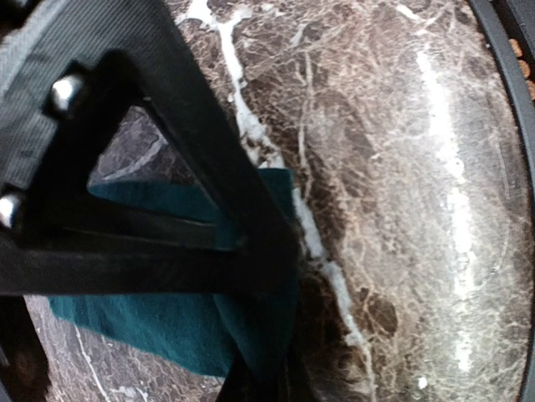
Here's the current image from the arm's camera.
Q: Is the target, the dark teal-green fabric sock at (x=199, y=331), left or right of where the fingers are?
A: Left, no doubt.
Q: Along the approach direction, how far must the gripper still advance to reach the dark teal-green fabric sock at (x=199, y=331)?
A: Roughly 16 millimetres.
